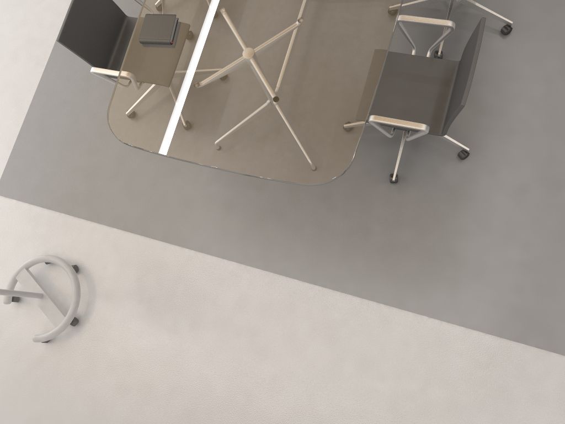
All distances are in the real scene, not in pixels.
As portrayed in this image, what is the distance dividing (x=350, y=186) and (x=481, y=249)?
0.81m

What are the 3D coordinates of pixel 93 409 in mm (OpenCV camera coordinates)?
(-1141, 1191, 2954)

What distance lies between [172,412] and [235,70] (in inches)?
76.9

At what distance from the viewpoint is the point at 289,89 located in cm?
234

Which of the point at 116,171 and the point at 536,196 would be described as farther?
the point at 116,171

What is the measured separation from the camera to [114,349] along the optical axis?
3.01 m

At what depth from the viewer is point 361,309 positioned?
2740mm

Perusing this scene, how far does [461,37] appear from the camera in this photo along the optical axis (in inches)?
117

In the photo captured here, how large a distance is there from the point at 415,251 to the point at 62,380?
2.29 metres

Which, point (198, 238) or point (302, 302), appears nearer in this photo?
point (302, 302)

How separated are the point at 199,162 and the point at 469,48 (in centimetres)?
136

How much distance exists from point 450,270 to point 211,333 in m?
1.42

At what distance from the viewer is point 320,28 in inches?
93.8

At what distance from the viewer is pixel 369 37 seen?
2.31 meters

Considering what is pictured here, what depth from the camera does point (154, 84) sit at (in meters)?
2.52

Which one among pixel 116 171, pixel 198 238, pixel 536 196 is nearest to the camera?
pixel 536 196

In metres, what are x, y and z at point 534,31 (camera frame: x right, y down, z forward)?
(1.48, -1.06, 2.88)

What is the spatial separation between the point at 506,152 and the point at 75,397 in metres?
2.93

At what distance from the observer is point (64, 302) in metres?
3.16

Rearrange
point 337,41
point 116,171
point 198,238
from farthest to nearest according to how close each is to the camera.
point 116,171 > point 198,238 > point 337,41

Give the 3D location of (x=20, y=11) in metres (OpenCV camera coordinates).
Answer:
(-2.06, -1.57, 3.83)

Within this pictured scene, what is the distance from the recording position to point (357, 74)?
2283mm
